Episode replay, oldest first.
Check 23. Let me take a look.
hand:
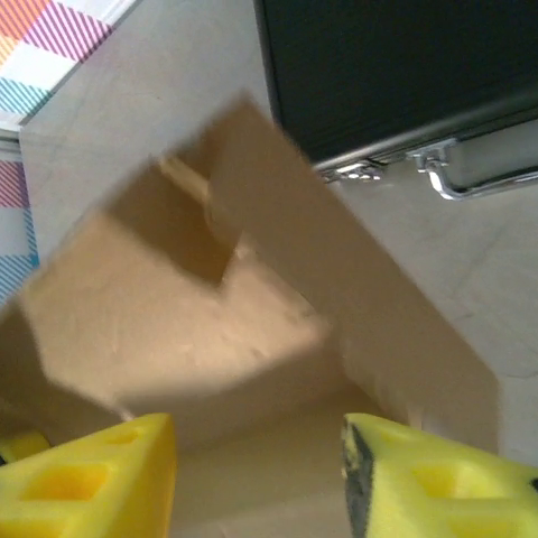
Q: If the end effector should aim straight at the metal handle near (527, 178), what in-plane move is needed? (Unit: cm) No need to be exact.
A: 17 to the right / 0 up
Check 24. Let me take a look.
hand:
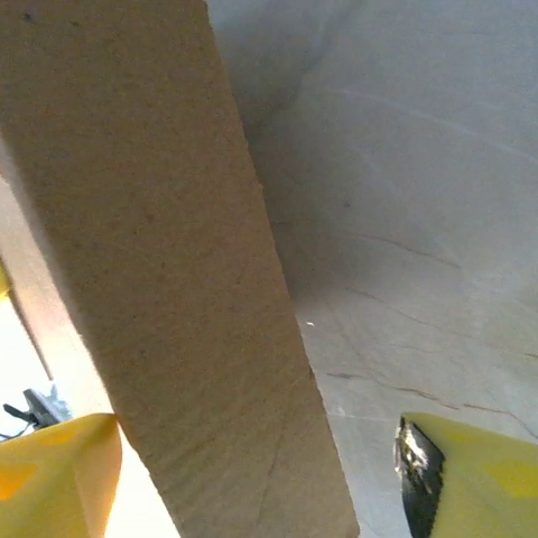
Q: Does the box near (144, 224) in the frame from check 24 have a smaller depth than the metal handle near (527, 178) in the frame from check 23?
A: yes
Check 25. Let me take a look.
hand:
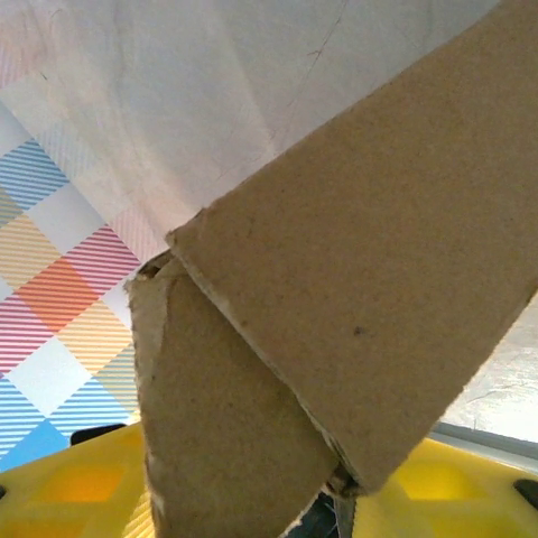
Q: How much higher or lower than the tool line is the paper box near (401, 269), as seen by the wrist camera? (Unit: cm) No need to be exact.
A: 4 up
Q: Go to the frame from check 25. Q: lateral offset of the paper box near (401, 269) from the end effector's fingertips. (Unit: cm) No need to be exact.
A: 2 to the right
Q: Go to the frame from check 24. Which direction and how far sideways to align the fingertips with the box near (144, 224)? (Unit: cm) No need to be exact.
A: 2 to the left
